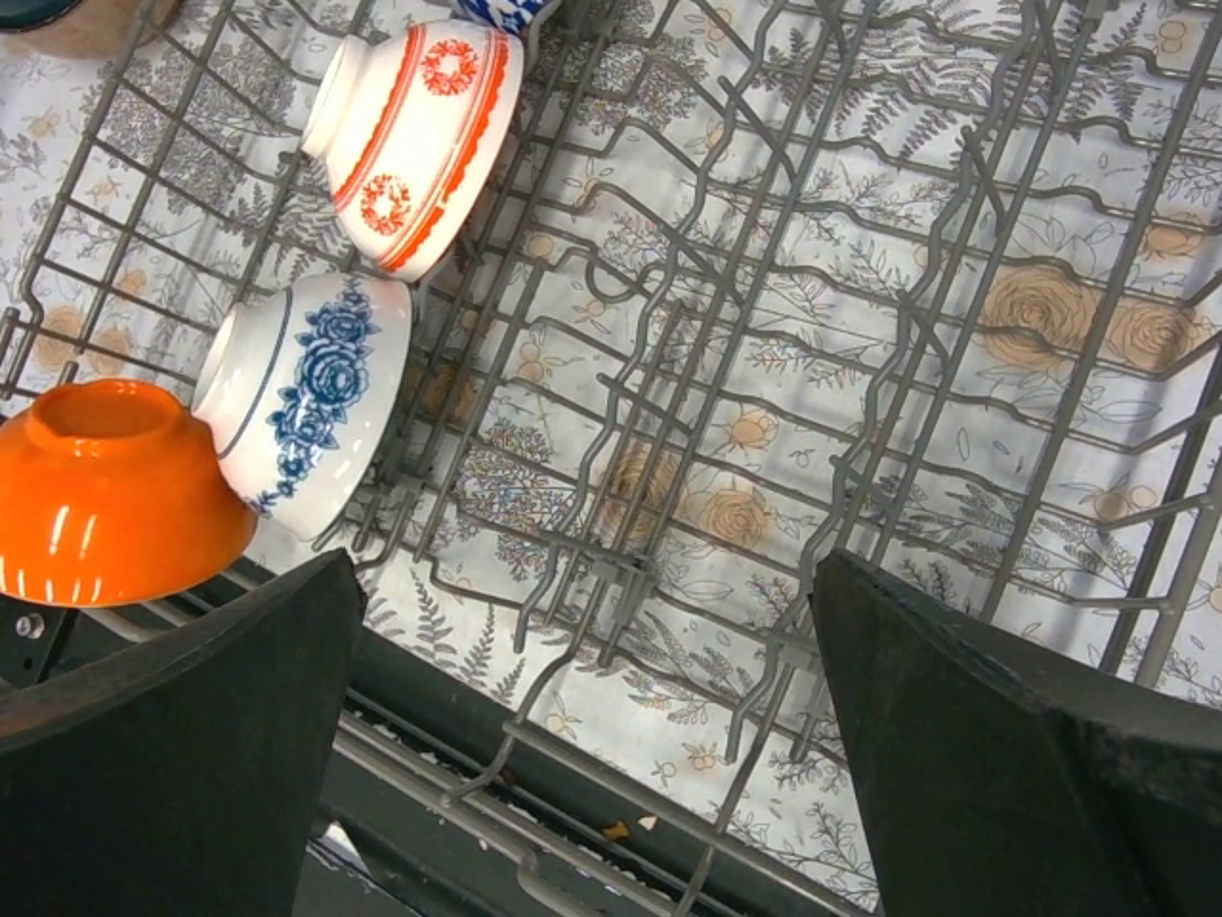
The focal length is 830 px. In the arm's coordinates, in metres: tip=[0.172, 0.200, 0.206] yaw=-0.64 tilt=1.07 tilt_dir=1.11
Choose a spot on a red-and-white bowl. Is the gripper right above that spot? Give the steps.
Red-and-white bowl: at (409, 123)
Going straight down, the gripper lands at: (743, 592)
Error right in the picture ≈ -0.104 m
Error up in the picture ≈ 0.171 m
Picture right, in the arm's axes = (cos(yaw), sin(yaw)) = (cos(-0.64), sin(-0.64)) = (0.802, -0.597)
Picture up, in the arm's axes = (-sin(yaw), cos(yaw)) = (0.597, 0.802)
Move = error right * picture right + error up * picture up = -0.104 * (0.802, -0.597) + 0.171 * (0.597, 0.802) = (0.019, 0.199) m
Goal = tip + move = (0.172, 0.200) + (0.019, 0.199) = (0.191, 0.399) m
Distance to move = sqrt(0.019^2 + 0.199^2) = 0.200 m
Lined up (within 0.02 m)? 0.200 >= 0.02, so no
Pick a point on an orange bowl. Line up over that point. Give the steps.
Orange bowl: at (100, 520)
Going straight down, the gripper lands at: (743, 592)
Error right in the picture ≈ -0.228 m
Error up in the picture ≈ 0.026 m
Picture right, in the arm's axes = (cos(yaw), sin(yaw)) = (cos(-0.64), sin(-0.64)) = (0.802, -0.597)
Picture up, in the arm's axes = (-sin(yaw), cos(yaw)) = (0.597, 0.802)
Move = error right * picture right + error up * picture up = -0.228 * (0.802, -0.597) + 0.026 * (0.597, 0.802) = (-0.167, 0.157) m
Goal = tip + move = (0.172, 0.200) + (-0.167, 0.157) = (0.005, 0.357) m
Distance to move = sqrt((-0.167)^2 + 0.157^2) = 0.229 m
Lined up before moving (within 0.02 m)? 0.229 >= 0.02, so no
